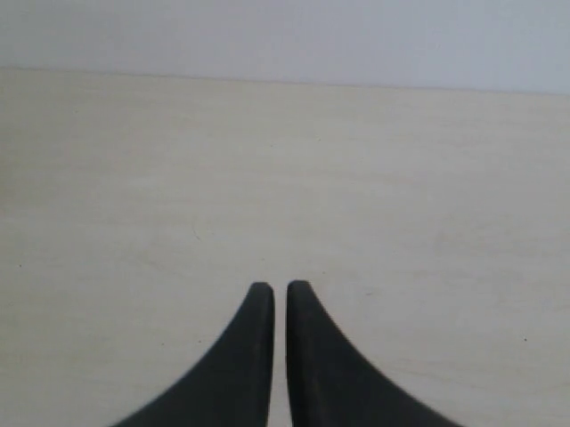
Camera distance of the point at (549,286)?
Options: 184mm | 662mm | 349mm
349mm
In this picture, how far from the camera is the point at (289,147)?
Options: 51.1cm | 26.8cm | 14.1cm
51.1cm
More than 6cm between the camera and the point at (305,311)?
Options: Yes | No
Yes
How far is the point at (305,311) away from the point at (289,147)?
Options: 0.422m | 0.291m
0.422m
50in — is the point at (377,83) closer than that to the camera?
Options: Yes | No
Yes
